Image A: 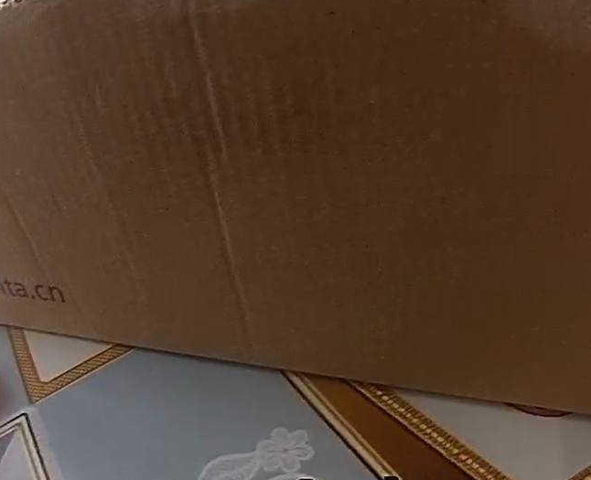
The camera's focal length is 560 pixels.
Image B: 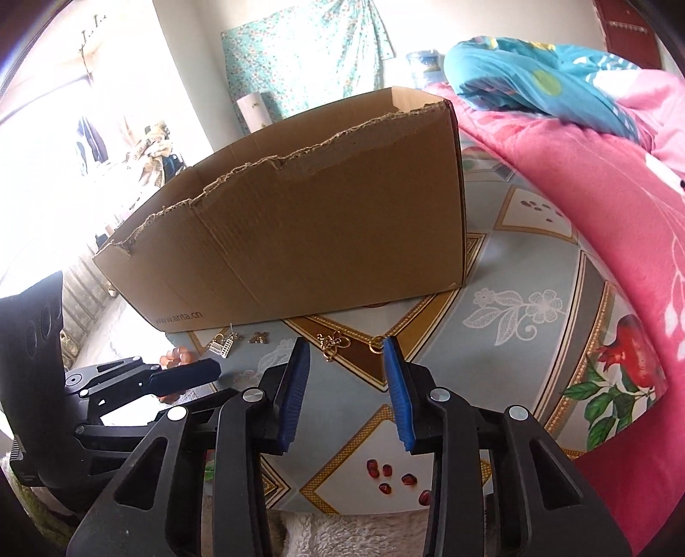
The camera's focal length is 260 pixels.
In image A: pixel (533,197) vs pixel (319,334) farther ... pixel (319,334)
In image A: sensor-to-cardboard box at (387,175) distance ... 115 millimeters
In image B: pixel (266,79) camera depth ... 1581 millimeters
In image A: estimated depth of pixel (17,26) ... 114 millimeters
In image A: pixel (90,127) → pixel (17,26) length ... 32 millimeters
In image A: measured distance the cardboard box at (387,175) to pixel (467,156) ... 17 millimeters
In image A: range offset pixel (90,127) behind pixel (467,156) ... 23 millimeters
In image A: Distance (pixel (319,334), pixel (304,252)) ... 32 millimeters
